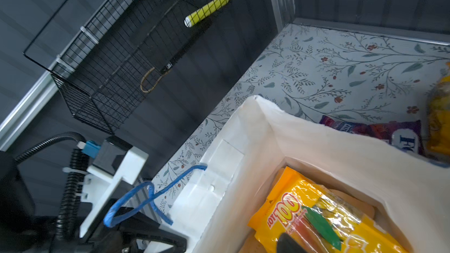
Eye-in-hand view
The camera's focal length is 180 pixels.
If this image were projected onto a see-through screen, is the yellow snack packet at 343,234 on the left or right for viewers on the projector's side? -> right
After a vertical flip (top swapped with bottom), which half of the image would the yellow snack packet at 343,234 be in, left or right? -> right
